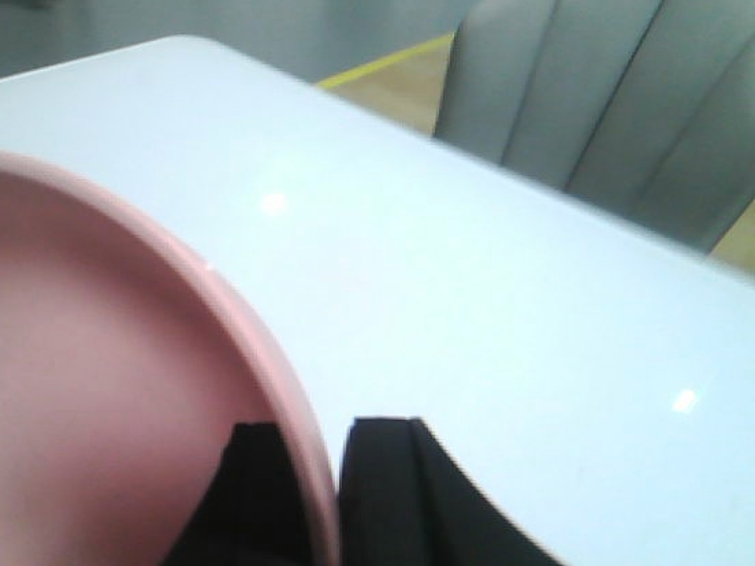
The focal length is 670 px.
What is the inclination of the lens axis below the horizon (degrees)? About 37°.
